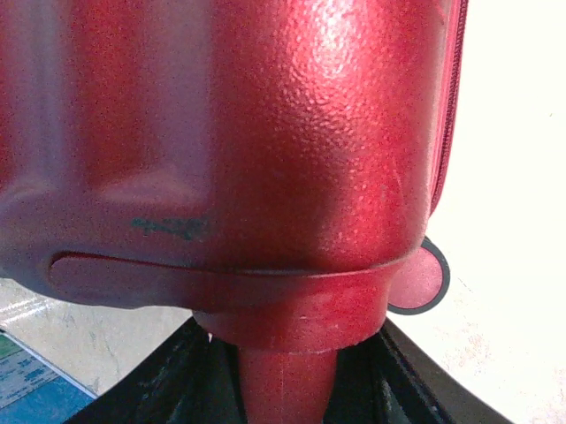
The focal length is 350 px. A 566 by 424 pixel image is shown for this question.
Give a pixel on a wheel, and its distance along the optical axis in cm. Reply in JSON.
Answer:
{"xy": [420, 278], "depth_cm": 27.3}

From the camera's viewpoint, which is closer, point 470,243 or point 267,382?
point 267,382

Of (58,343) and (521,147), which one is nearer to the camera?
(521,147)

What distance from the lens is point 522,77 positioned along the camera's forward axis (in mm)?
236

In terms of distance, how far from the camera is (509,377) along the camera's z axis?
0.260 m

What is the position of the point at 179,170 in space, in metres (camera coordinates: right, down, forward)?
(-0.017, -0.007, 0.057)

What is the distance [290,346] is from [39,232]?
0.053 m

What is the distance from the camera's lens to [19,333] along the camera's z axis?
45.0 centimetres

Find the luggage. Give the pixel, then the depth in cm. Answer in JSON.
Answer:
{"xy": [266, 132], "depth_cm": 5.3}

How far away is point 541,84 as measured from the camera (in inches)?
9.15

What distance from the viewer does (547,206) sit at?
23.9cm

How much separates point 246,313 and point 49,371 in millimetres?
589

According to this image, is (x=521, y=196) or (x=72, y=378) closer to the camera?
(x=521, y=196)

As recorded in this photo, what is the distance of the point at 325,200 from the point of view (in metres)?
0.058

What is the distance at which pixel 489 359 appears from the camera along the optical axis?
263 mm

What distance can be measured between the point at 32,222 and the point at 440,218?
0.851ft

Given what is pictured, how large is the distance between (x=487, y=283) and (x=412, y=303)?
0.187 feet

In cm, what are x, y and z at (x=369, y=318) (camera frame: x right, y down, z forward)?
(1.6, 2.0, 6.6)

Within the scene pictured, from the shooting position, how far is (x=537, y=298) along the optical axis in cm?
24.8
